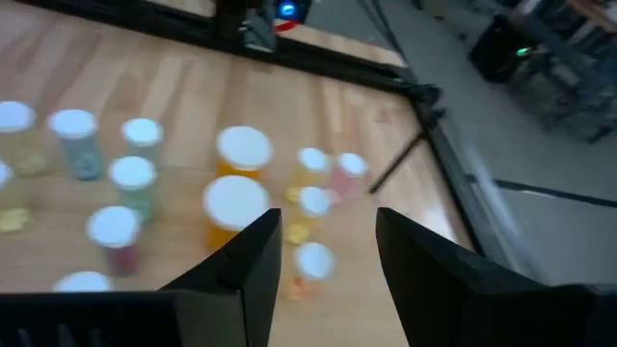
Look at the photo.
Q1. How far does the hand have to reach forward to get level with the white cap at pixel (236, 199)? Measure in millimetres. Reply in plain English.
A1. Ignoring sideways offset, the white cap at pixel (236, 199) is ahead of the fingertips along the tool axis by 110 millimetres.

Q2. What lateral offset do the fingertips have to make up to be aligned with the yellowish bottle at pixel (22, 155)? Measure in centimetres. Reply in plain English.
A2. The TCP must translate sideways to align with the yellowish bottle at pixel (22, 155), by 23.2 centimetres to the left.

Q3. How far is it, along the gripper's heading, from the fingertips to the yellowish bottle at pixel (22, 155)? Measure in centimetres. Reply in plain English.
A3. Along the tool axis, the yellowish bottle at pixel (22, 155) sits beyond the tool tip by 13.6 centimetres.

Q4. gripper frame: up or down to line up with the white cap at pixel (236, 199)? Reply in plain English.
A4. In the gripper's own frame, pointing straight at the white cap at pixel (236, 199) requires the gripper to move down.

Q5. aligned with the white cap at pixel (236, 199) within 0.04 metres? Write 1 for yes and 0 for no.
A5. 0

